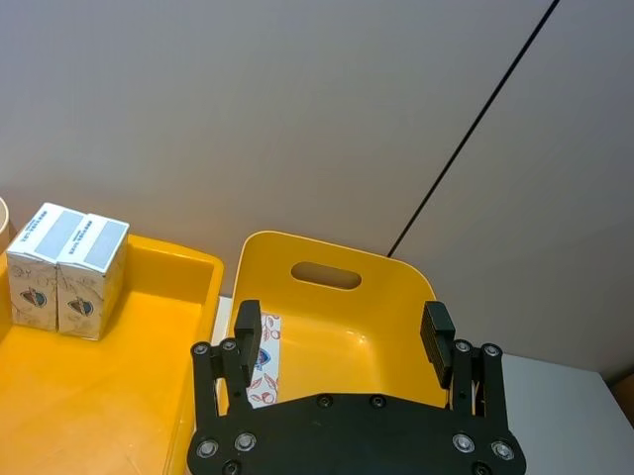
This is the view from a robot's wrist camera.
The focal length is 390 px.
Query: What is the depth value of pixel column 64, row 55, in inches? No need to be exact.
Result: 11 inches.
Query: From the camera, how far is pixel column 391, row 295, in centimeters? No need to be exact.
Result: 44 centimeters.
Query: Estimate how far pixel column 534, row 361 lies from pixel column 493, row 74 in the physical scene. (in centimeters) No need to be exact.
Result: 45 centimeters.
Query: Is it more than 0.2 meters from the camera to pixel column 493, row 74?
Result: Yes.
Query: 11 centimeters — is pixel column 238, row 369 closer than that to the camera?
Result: No.
